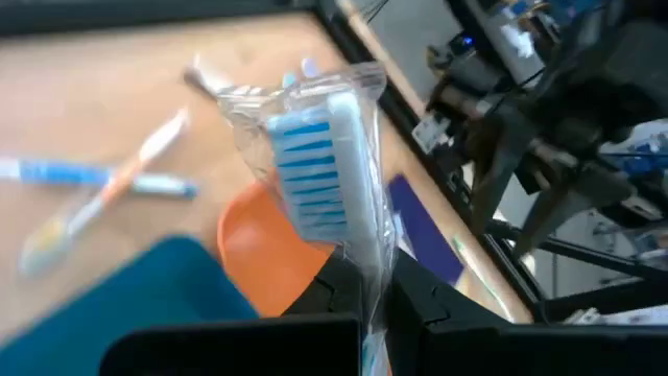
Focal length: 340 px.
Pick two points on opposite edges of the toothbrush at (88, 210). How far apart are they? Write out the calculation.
Real size ≈ 16.6 cm
Edge pixels: (20, 269), (183, 129)
Size in pixels = sqrt((183 - 20)^2 + (269 - 129)^2) = 215 px
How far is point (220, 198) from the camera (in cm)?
32.6
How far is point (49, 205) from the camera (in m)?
0.235
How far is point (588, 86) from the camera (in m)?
0.209
